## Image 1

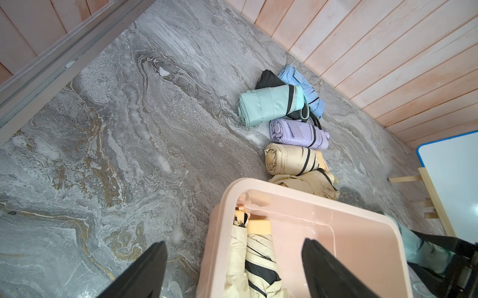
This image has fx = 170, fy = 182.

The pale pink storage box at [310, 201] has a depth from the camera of 20.7 centimetres.
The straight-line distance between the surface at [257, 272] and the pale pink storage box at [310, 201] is 14.2 centimetres.
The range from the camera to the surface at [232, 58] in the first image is 42.1 centimetres.
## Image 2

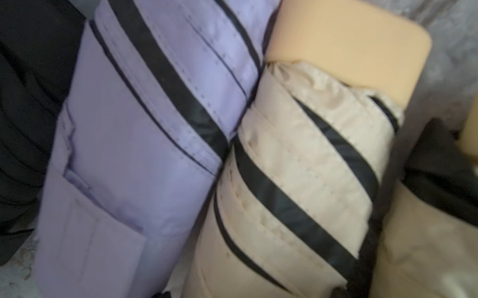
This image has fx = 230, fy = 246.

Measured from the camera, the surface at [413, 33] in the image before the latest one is 42.2 centimetres away.
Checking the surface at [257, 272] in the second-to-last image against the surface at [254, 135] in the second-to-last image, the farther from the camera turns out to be the surface at [254, 135] in the second-to-last image.
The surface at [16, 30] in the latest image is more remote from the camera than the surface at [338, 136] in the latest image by 2.4 centimetres.
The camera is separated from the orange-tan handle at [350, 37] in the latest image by 7.3 centimetres.
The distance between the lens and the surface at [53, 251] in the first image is 21.0 centimetres.
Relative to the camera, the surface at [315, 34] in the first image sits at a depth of 48.7 centimetres.
